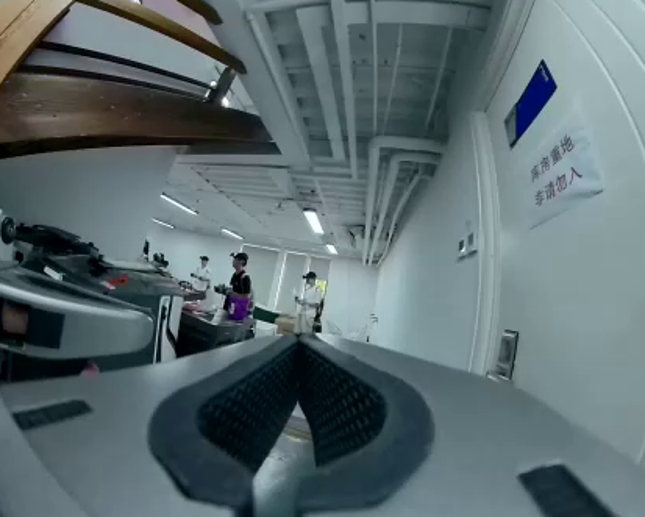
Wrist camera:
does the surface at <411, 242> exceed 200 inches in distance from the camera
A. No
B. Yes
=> A. No
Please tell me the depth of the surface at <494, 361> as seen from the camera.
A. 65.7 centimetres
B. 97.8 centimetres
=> A. 65.7 centimetres
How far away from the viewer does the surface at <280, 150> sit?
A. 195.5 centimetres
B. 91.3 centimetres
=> A. 195.5 centimetres
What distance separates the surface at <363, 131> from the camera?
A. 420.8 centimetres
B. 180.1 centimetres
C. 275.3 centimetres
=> B. 180.1 centimetres
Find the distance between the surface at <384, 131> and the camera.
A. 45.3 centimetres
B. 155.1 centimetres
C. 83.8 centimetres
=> B. 155.1 centimetres
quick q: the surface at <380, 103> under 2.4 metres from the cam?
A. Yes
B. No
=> A. Yes
